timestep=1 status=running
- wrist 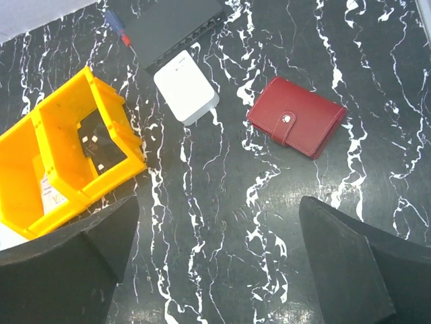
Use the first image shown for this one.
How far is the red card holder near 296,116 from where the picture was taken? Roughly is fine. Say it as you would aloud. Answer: fourteen inches
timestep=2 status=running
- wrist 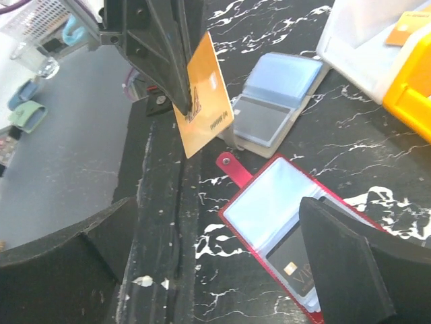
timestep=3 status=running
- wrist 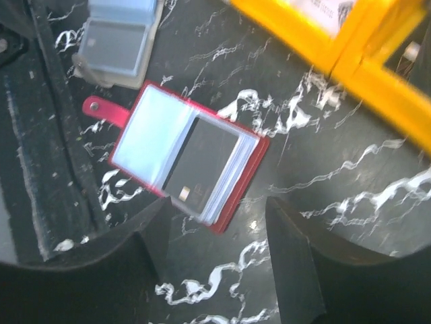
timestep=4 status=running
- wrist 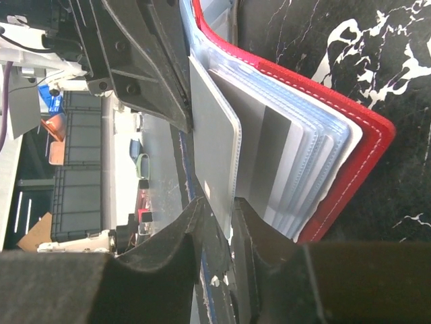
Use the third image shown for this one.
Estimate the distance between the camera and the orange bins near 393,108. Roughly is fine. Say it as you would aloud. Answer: eight inches
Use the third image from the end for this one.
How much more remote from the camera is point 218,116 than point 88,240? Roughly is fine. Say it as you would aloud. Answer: three inches
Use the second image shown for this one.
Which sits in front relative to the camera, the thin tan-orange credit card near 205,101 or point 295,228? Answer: the thin tan-orange credit card near 205,101
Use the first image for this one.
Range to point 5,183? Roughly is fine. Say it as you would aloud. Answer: nineteen inches
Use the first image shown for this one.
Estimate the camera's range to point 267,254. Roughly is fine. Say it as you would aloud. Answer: fifteen inches
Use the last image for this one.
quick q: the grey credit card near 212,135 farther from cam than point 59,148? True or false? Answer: false
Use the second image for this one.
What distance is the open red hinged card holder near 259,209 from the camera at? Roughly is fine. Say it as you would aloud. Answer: twelve inches
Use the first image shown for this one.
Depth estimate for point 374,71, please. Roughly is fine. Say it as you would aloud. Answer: fourteen inches
